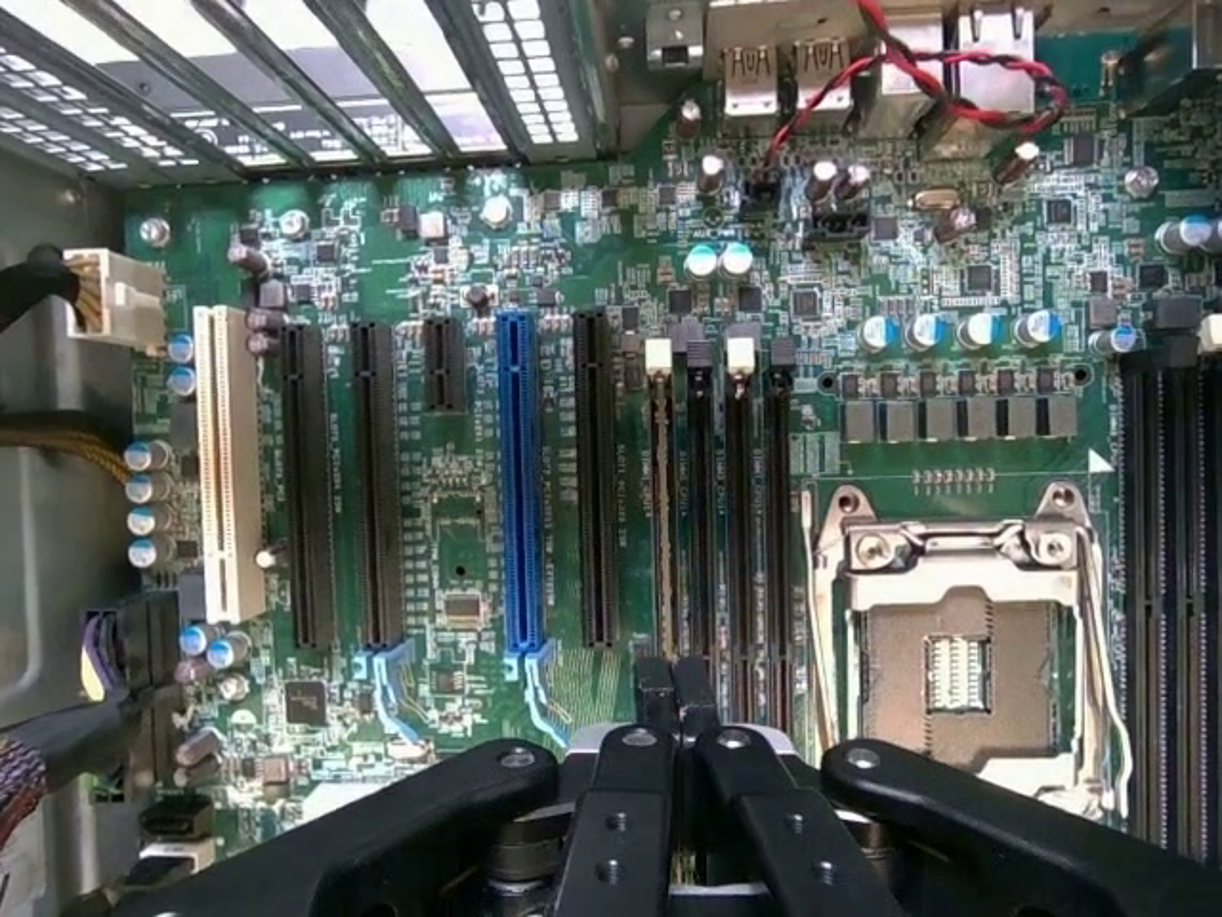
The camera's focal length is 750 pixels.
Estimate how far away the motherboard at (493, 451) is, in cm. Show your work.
Actual size ≈ 26.9 cm
Opposite edges: (143, 464), (1133, 430)
Size in the image = √((1133 − 143)² + (464 − 430)²) = 991 px
Distance = focal length × actual size ÷ size in the image = 750 × 26.9 ÷ 991 = 20.4 cm
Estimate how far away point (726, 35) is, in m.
0.179
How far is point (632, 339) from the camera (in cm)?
20.6
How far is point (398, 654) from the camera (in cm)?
20.8
